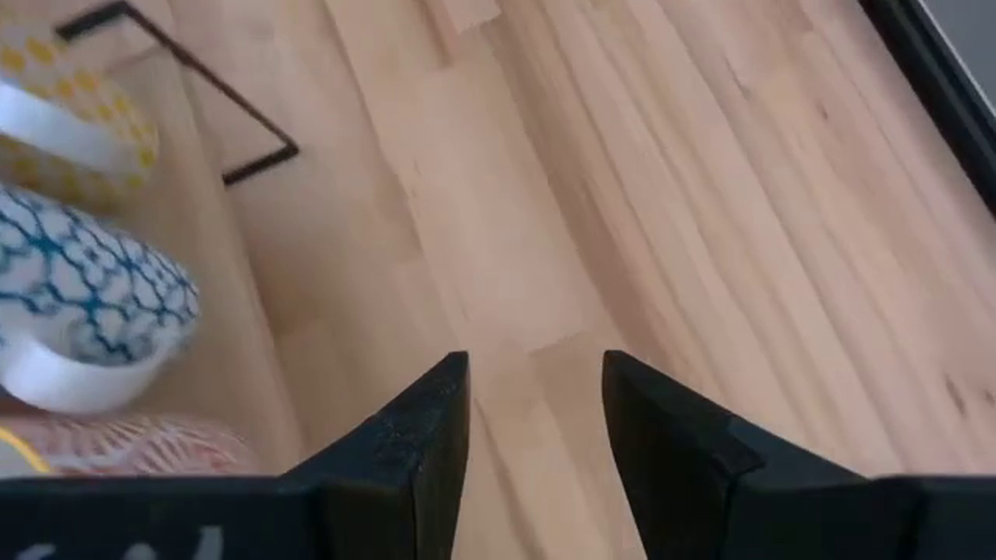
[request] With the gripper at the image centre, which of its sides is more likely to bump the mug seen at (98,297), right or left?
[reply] left
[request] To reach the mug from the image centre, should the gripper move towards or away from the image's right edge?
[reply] away from
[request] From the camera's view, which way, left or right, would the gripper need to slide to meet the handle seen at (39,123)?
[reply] left
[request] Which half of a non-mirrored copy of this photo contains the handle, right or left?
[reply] left
